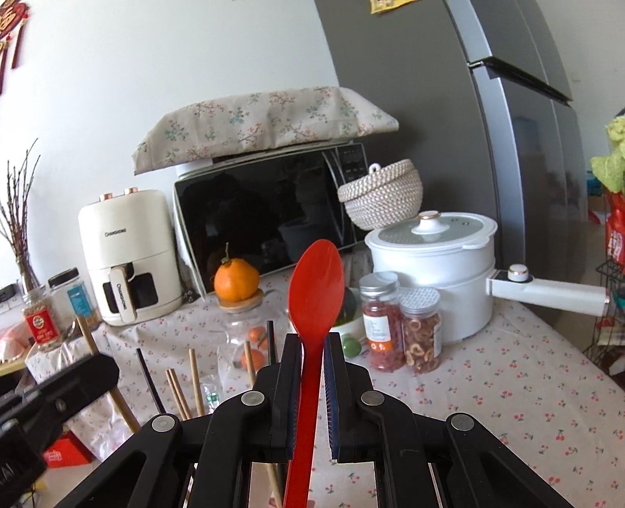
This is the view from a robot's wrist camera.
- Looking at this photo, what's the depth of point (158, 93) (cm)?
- 70 cm, roughly.
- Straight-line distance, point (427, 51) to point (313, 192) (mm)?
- It comes to 481 mm.
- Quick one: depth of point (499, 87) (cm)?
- Point (499, 87) sits about 44 cm away.
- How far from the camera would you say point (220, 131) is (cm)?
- About 51 cm.
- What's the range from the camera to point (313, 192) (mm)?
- I'd estimate 649 mm.
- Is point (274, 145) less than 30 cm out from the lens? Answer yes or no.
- no
